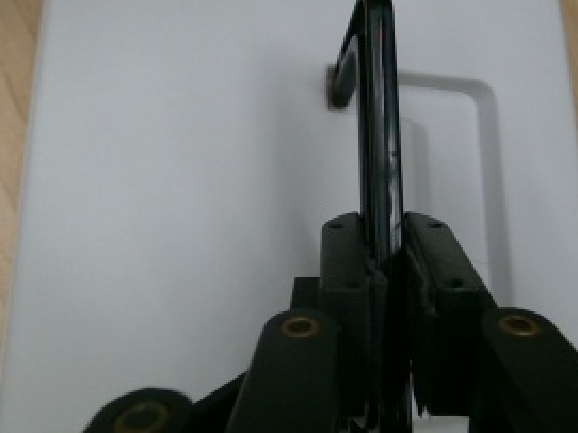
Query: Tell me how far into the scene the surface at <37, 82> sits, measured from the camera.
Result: about 13.7 centimetres
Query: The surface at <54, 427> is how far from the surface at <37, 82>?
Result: about 9.2 centimetres
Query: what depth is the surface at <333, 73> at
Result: about 14.7 centimetres
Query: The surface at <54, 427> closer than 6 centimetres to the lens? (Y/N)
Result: N
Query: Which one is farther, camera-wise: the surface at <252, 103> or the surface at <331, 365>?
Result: the surface at <252, 103>
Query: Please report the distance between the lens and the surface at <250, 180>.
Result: about 13.9 centimetres
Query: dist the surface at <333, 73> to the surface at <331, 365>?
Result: about 10.8 centimetres
